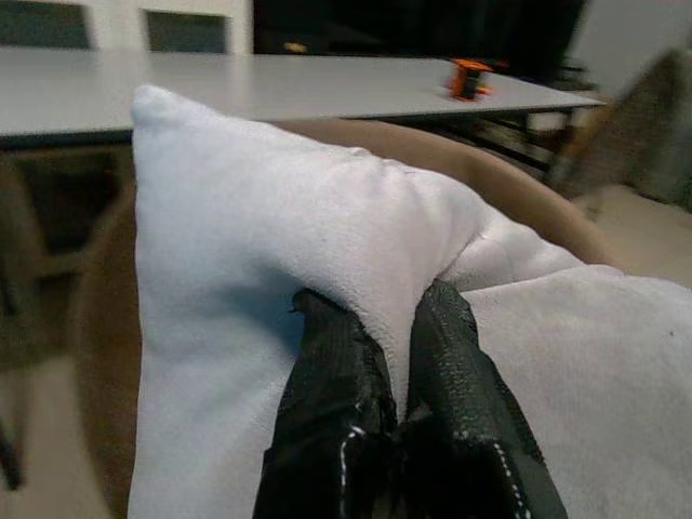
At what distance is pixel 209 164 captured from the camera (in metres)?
0.116

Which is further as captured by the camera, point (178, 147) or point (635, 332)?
point (178, 147)

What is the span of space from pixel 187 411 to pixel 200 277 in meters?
0.034

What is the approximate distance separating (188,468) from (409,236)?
0.243 ft

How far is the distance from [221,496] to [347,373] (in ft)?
0.181

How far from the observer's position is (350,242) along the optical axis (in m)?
0.075

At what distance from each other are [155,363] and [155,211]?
41 millimetres

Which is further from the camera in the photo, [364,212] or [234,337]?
[234,337]

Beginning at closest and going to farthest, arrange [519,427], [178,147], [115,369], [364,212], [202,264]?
1. [519,427]
2. [364,212]
3. [202,264]
4. [178,147]
5. [115,369]

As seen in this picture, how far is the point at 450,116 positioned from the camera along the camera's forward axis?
3.180 ft

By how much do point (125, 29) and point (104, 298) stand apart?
3.370ft

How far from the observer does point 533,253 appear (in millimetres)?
121

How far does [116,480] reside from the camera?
1.139 feet

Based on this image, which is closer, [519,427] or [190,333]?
[519,427]

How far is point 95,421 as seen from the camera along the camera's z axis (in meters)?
0.361

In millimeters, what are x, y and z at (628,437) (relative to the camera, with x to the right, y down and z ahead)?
(55, 35, 85)

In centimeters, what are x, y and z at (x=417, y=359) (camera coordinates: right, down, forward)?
(1.1, 1.6, 6.8)

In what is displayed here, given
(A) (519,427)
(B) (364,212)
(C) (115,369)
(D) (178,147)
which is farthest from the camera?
(C) (115,369)

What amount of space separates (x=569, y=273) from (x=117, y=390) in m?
0.374

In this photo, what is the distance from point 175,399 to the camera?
111mm

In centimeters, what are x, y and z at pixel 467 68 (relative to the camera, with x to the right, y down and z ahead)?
(29.0, -44.7, 104.0)

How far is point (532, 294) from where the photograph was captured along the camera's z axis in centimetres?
11.0

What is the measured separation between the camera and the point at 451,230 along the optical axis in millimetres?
104
